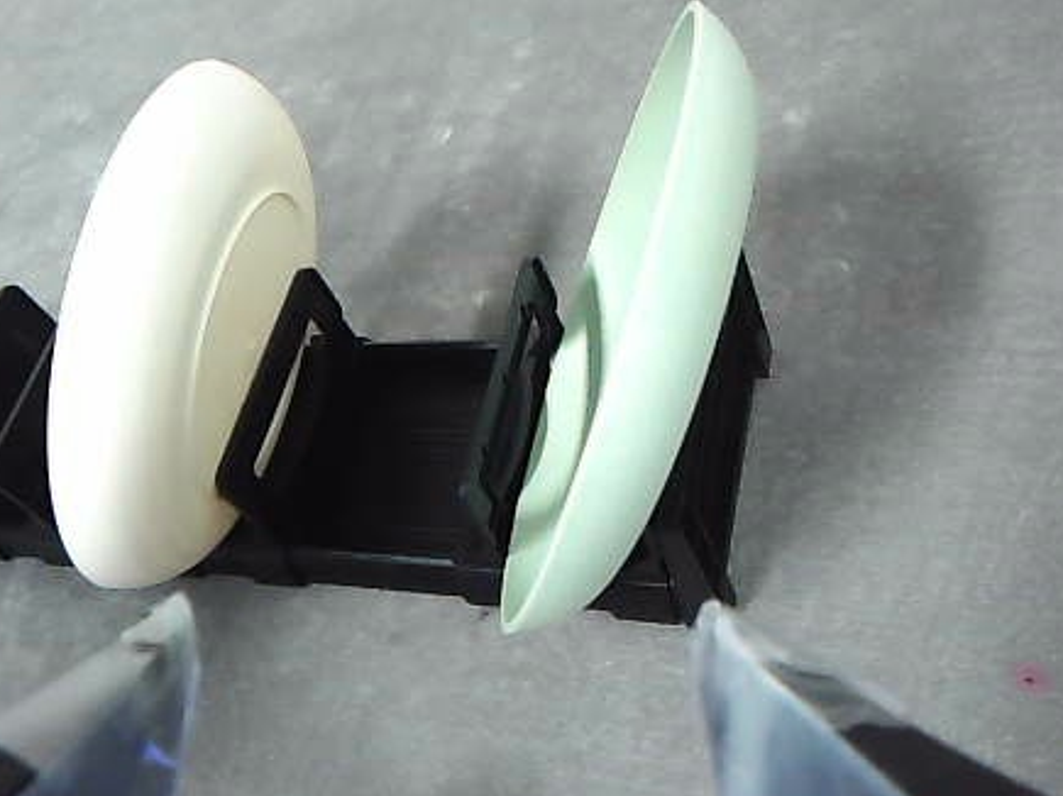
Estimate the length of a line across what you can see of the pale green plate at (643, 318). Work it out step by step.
True size ~ 16.1 cm
Opposite edges: (543, 622), (735, 45)
Size in pixels = sqrt((735 - 543)**2 + (622 - 45)**2) = 608 px
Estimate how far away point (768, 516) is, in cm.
39.5
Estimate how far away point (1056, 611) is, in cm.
34.1
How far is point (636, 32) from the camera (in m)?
0.564
